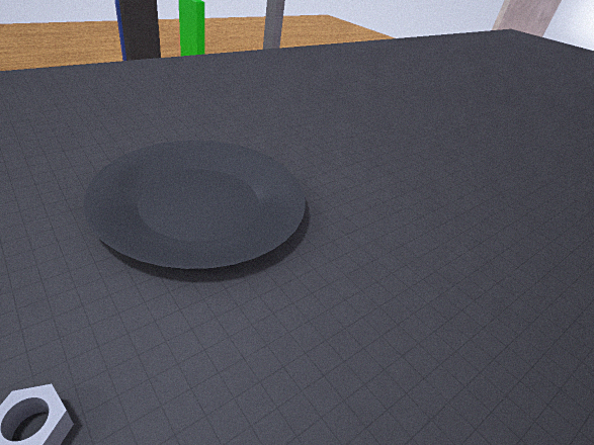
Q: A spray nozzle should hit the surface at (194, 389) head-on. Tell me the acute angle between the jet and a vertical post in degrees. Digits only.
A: 0
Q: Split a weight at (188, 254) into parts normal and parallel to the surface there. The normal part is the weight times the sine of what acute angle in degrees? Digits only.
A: 75
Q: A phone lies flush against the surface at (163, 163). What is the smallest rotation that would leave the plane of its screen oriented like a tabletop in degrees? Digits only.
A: 19
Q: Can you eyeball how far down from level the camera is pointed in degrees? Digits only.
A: 39
